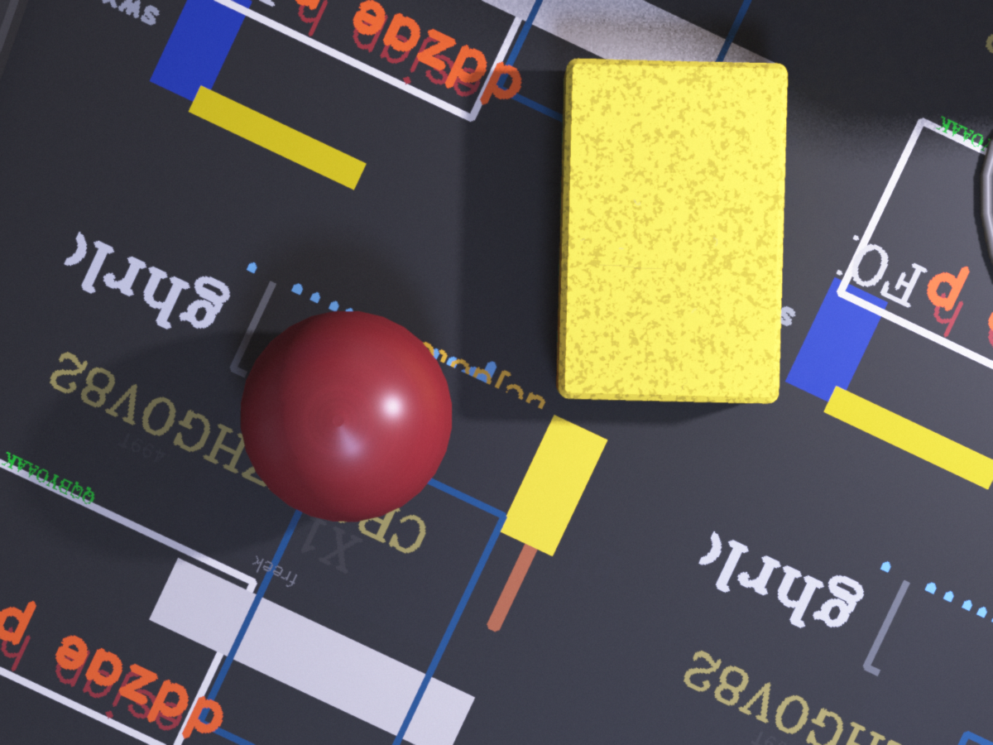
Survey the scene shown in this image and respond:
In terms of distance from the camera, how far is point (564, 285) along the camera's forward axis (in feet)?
1.958

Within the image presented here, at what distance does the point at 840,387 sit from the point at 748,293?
5.6 cm

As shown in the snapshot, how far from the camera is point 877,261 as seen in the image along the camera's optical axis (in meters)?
0.626

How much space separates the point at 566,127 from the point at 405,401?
104 millimetres

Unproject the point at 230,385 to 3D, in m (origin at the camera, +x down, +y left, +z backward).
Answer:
(0.004, 0.089, -0.627)

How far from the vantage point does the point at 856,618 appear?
629 mm

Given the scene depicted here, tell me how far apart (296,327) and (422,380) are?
43mm

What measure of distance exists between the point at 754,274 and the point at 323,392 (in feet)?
0.468

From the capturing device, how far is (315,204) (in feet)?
2.052

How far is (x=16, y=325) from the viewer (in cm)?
62.6

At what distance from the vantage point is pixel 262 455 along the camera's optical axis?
0.574 m

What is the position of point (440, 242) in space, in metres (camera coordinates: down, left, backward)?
(-0.043, 0.019, -0.626)

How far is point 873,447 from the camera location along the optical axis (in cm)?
62.7

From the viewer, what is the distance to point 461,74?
62.5 cm
